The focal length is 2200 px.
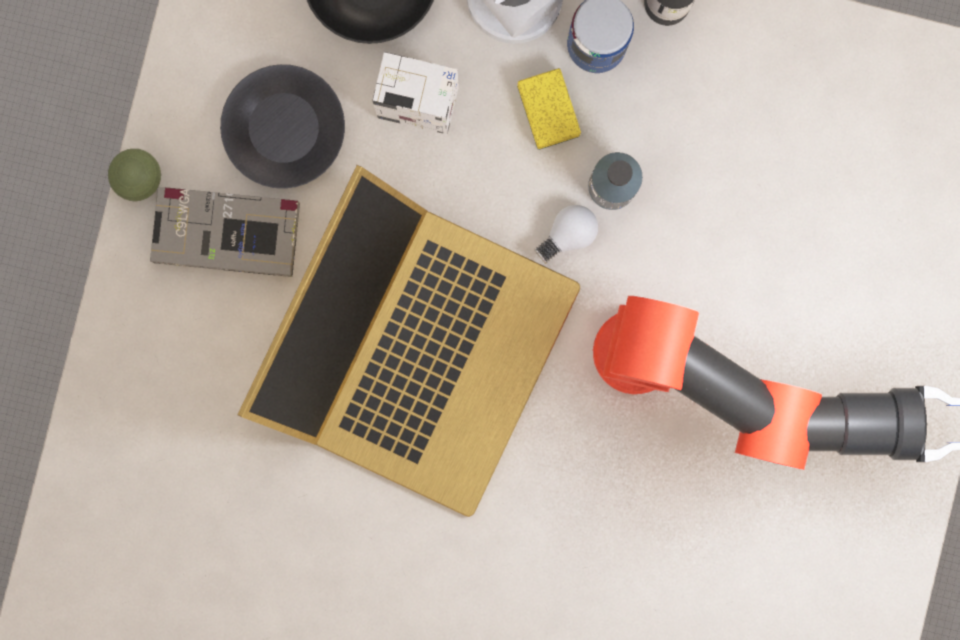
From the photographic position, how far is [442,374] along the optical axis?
2787 mm

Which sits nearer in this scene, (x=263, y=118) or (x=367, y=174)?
(x=367, y=174)

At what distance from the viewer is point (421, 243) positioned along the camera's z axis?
279.5 centimetres

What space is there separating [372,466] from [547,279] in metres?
0.324

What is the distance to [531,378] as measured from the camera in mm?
2788

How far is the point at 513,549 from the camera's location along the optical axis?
9.154 feet

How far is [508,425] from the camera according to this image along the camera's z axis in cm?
278.5

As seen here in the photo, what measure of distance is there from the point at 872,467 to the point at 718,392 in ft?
1.371

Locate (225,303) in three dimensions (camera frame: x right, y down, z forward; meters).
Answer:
(-0.324, -0.021, 2.803)

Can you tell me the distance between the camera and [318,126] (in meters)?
2.809

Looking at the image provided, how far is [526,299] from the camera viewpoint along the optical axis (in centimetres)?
279.2

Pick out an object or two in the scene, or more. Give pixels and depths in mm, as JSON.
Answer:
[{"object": "bottle", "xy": [615, 181], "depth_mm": 2654}, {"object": "laptop", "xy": [410, 345], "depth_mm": 2789}]

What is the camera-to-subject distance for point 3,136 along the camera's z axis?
344.1 cm

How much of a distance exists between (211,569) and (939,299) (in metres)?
0.987

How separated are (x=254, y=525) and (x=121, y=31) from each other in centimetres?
100.9

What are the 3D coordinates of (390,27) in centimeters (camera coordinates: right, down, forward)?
(-11.4, -37.2, 280.3)
